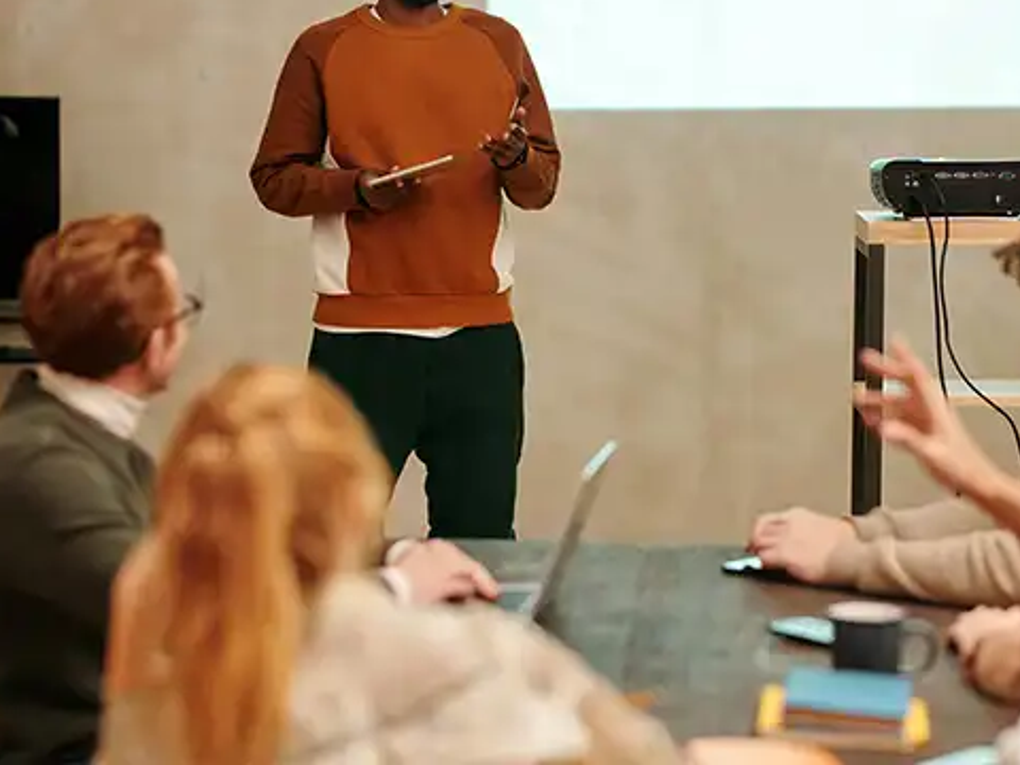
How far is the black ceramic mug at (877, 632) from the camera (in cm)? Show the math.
Endpoints: (832, 642), (940, 642)
Actual span ≈ 15.9 cm
Apparent span = 940 - 832 = 108 px
Focal length ≈ 3450 px
Distance = focal length × actual span / apparent span = 3450 × 15.9 / 108 = 507.9 cm
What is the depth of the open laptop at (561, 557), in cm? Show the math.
Endpoints: (618, 443), (502, 607)
Actual span ≈ 31.0 cm
Apparent span = √((618 - 502)² + (607 - 443)²) = 201 px
Distance = focal length × actual span / apparent span = 3450 × 31.0 / 201 = 532.1 cm
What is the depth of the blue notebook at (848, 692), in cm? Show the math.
Endpoints: (783, 686), (911, 698)
Actual span ≈ 18.4 cm
Apparent span = √((911 - 783)² + (698 - 686)²) = 129 px
Distance = focal length × actual span / apparent span = 3450 × 18.4 / 129 = 492.1 cm
